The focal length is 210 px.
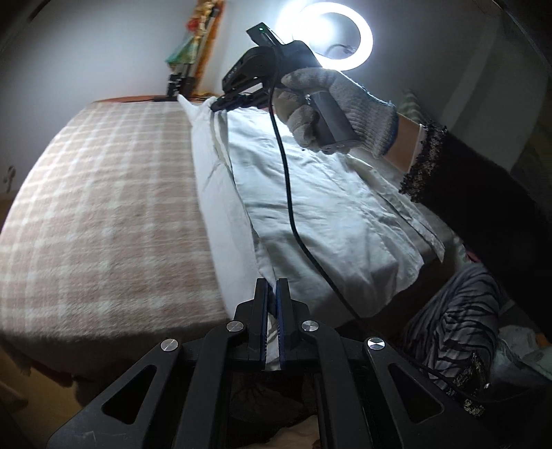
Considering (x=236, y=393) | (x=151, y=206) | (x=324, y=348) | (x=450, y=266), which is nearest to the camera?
(x=324, y=348)

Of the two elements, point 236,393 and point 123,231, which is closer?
point 123,231

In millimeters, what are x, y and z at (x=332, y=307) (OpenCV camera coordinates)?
(65, 86, 209)

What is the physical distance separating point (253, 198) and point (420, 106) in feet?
3.52

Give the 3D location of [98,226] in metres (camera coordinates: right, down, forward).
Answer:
(-0.174, -0.002, 0.159)

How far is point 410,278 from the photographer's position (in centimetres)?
27.9

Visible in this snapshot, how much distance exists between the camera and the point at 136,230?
0.17 m

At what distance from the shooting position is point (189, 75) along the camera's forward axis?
16.60 inches

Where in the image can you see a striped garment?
[455,328]

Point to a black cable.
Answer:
(291, 214)

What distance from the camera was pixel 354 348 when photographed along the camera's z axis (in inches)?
2.55

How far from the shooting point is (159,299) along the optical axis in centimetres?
14.0

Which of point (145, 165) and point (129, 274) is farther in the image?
point (145, 165)

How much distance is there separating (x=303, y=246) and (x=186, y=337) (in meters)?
0.15

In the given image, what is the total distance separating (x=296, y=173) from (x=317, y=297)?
21.4 cm

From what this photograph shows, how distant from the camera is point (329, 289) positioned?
21.0 centimetres

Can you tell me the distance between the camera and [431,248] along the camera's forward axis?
0.39 m

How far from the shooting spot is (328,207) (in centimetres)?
30.8

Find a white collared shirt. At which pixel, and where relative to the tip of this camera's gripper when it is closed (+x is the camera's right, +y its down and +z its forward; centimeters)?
(321,207), offset (7.2, -6.5, 16.9)

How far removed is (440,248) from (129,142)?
27.77 inches

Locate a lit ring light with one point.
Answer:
(333, 34)
